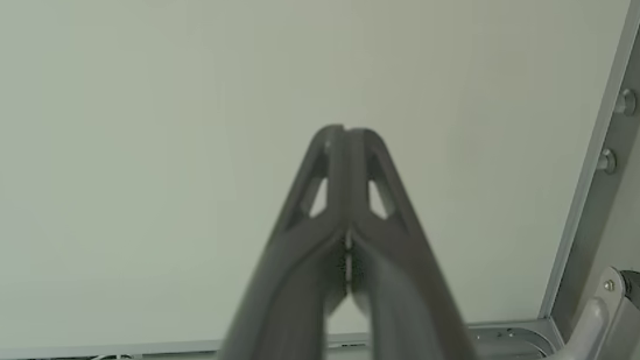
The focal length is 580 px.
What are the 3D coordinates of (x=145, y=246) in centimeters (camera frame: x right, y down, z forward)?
(-24.4, 9.1, 82.6)

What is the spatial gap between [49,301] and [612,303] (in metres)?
0.789

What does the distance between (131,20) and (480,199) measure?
527 mm

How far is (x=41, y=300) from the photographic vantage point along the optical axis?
2.864 ft

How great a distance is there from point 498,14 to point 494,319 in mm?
538

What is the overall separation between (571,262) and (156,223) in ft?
2.290

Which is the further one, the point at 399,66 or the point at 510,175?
the point at 510,175

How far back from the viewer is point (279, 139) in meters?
0.743

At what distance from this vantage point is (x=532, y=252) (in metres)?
0.894

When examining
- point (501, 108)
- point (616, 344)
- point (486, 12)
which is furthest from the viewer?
point (616, 344)

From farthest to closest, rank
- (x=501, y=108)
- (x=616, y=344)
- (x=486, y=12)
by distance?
(x=616, y=344), (x=501, y=108), (x=486, y=12)

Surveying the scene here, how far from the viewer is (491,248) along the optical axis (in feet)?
2.899

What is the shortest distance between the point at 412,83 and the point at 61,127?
1.434 feet

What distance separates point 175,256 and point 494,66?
51.1 cm

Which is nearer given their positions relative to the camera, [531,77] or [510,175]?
[531,77]

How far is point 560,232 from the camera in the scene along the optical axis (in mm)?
875

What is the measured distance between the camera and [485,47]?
26.92 inches

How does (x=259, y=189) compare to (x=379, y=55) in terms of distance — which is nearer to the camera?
(x=379, y=55)

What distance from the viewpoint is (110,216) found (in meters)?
0.789

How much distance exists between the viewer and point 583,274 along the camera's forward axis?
3.185 feet

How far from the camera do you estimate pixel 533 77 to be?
71.2 cm

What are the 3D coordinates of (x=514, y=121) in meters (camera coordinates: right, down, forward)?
(0.258, -0.077, 0.750)

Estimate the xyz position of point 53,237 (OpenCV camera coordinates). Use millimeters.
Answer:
(-363, 77, 802)
